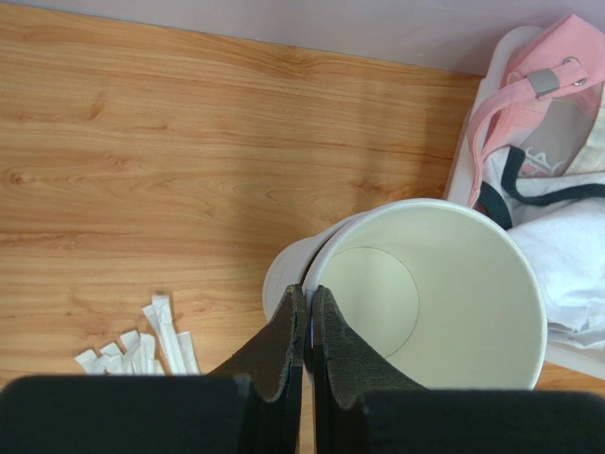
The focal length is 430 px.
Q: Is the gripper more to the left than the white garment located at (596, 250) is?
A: Yes
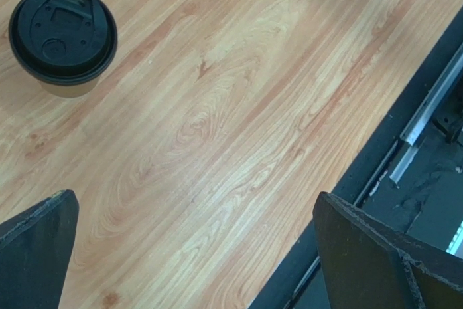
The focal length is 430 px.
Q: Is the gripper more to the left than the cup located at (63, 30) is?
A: No
